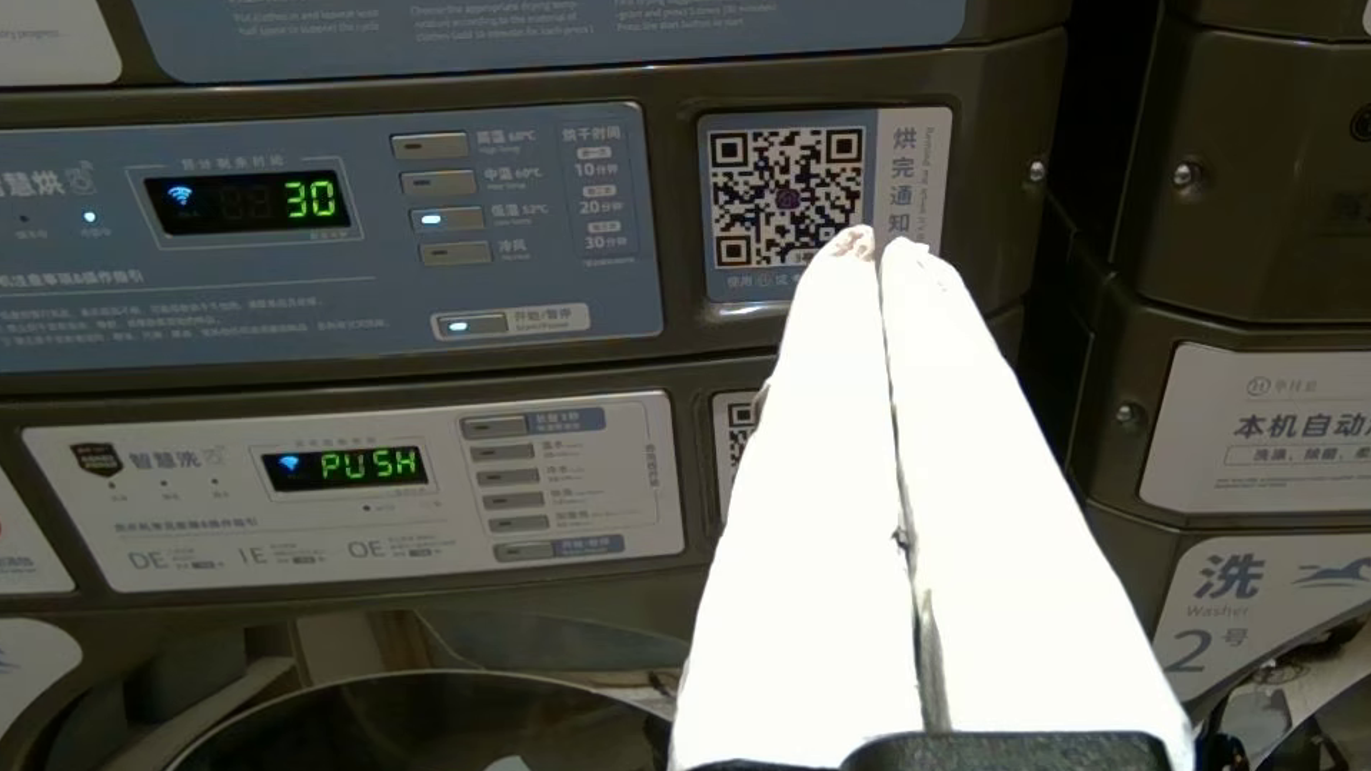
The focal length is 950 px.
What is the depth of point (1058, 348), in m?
0.509
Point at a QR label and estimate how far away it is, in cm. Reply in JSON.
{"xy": [787, 182], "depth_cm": 38.0}
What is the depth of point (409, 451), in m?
0.432
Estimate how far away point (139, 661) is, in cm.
50.5
